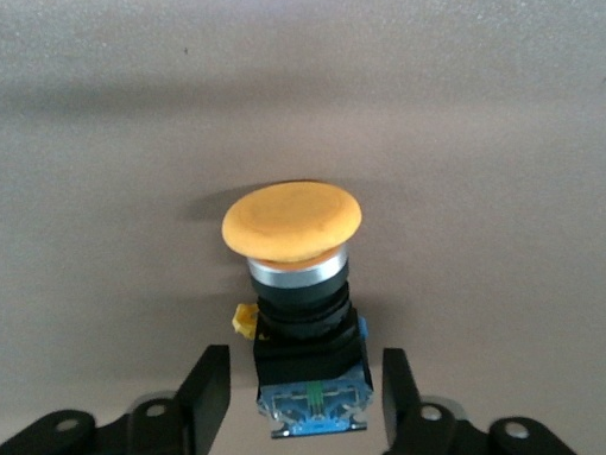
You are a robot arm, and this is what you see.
If you measured straight from the button at <297, 304> to the bench at <521, 102> with a ruler, what would you get?
[a] 6.1 cm
[b] 8.9 cm
=> b
If you measured straight from the spot at pixel <178, 2> to the spot at pixel <288, 397> with a ruler, what would you get?
[a] 11.9 cm
[b] 21.3 cm
[c] 38.2 cm
[d] 68.5 cm
=> a
If you measured straight from the spot at pixel <380, 381> to the spot at pixel <605, 31> with a ruler, what would you get?
[a] 13.9 cm
[b] 23.0 cm
=> a
If you measured straight from the spot at pixel <336, 144> to the spot at pixel <0, 74> with a ruler, what would you get?
[a] 20.5 cm
[b] 9.6 cm
=> b
distance from camera to the button at <297, 304>?
[a] 6.3 cm
[b] 1.4 cm
[c] 13.2 cm
[d] 3.0 cm
=> c
At what distance from the camera does the bench at <521, 102> appear?
[a] 13.1 cm
[b] 27.6 cm
[c] 6.2 cm
[d] 2.9 cm
=> a
What's the camera's distance to the spot at pixel <380, 381>?
[a] 17.7 cm
[b] 4.0 cm
[c] 8.4 cm
=> a
What is the distance between the camera and the spot at pixel <288, 397>?
[a] 14.6 cm
[b] 3.1 cm
[c] 31.9 cm
[d] 6.7 cm
=> a
